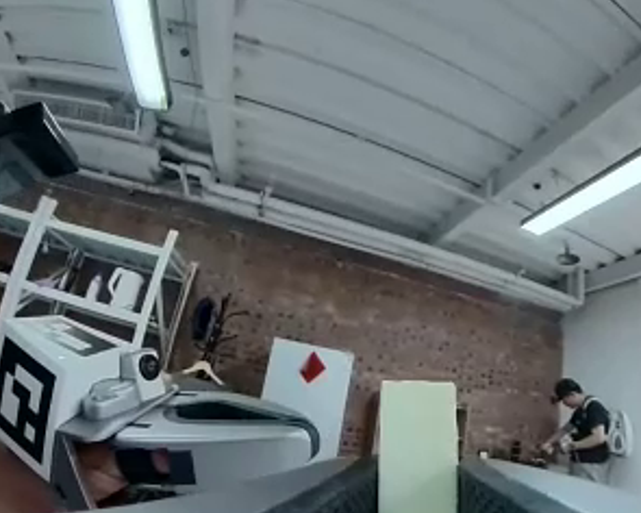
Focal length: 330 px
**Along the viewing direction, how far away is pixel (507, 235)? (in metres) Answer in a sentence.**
From the lens, pixel (507, 235) is about 2.76 metres away.

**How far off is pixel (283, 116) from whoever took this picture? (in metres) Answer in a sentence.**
Along the camera's viewing axis, pixel (283, 116) is 2.28 metres out.

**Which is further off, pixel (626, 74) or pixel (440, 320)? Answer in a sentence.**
Of pixel (626, 74) and pixel (440, 320), the one with the larger depth is pixel (440, 320).

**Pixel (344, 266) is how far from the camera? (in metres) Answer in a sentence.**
The depth of pixel (344, 266) is 3.00 metres.

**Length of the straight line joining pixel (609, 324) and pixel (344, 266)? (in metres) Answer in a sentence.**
Pixel (344, 266) lies at a distance from pixel (609, 324) of about 2.87 metres.

